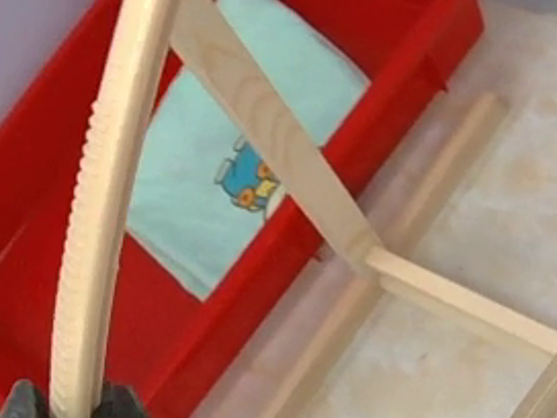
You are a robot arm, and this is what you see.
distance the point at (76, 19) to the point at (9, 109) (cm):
10
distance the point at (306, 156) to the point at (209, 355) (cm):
17
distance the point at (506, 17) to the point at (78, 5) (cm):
34
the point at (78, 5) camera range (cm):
76
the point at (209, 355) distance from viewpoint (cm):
58
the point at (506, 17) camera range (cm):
66
